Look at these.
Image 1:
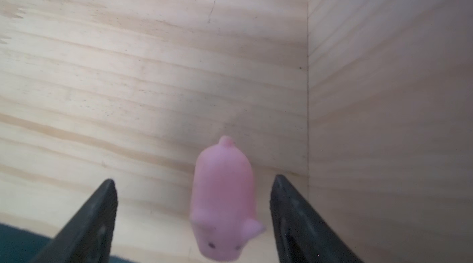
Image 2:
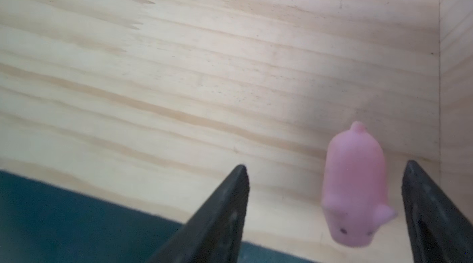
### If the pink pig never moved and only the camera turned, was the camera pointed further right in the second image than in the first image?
no

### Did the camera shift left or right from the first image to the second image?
left

